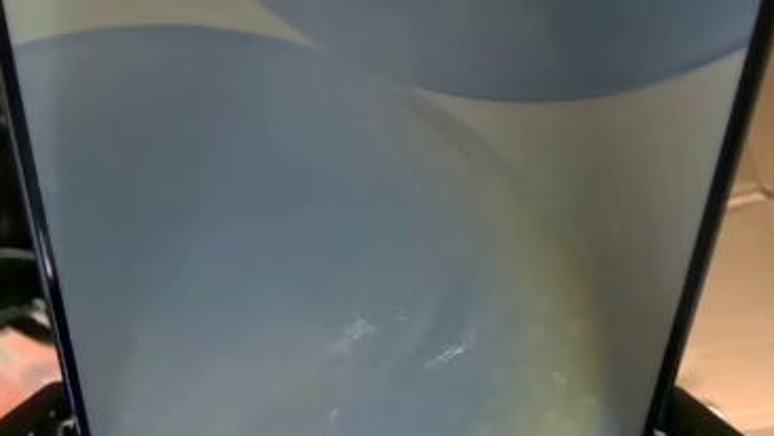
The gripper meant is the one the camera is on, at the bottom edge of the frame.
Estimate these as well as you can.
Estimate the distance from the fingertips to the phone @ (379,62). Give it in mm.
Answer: 53 millimeters
